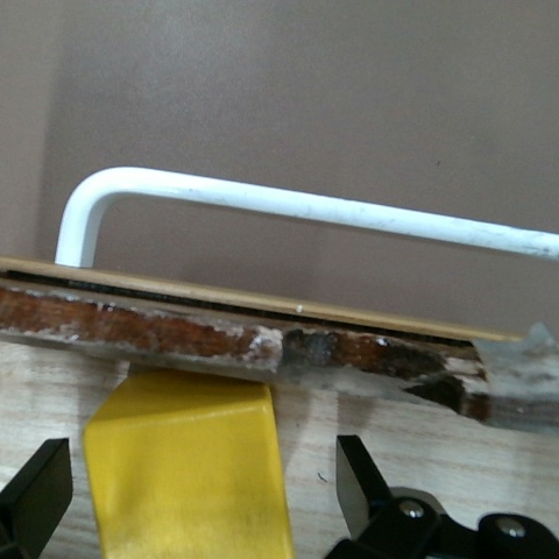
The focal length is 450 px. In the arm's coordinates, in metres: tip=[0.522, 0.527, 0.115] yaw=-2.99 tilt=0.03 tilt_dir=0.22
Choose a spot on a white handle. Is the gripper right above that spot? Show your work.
White handle: pixel (324, 210)
Where the gripper would land: (203, 445)
Offset right in the image ≈ 0.038 m
Offset up in the image ≈ 0.083 m
Image right, in the arm's axes = (cos(yaw), sin(yaw)) = (cos(-2.99), sin(-2.99)) = (-0.989, -0.151)
Image up, in the arm's axes = (-sin(yaw), cos(yaw)) = (0.151, -0.989)
Move = offset right × image right + offset up × image up = 0.038 × (-0.989, -0.151) + 0.083 × (0.151, -0.989) = (-0.025, -0.088) m
Goal = tip + move = (0.522, 0.527) + (-0.025, -0.088) = (0.497, 0.439) m
Length of the move = √((-0.025)² + (-0.088)²) = 0.091 m
Lined up (within 0.02 m)? 0.091 ≥ 0.02, so no
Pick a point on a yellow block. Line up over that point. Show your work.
Yellow block: pixel (188, 466)
Where the gripper would land: (203, 445)
Offset right in the image ≈ 0.001 m
Offset up in the image ≈ 0.021 m (as if seen from straight overhead; perspective puts the point's pixel below the landing spot)
Image right, in the arm's axes = (cos(yaw), sin(yaw)) = (cos(-2.99), sin(-2.99)) = (-0.989, -0.151)
Image up, in the arm's axes = (-sin(yaw), cos(yaw)) = (0.151, -0.989)
Move = offset right × image right + offset up × image up = 0.001 × (-0.989, -0.151) + 0.021 × (0.151, -0.989) = (0.002, -0.021) m
Goal = tip + move = (0.522, 0.527) + (0.002, -0.021) = (0.524, 0.506) m
Length of the move = √(0.002² + (-0.021)²) = 0.021 m
Lined up already (within 0.02 m)? 0.021 ≥ 0.02, so no
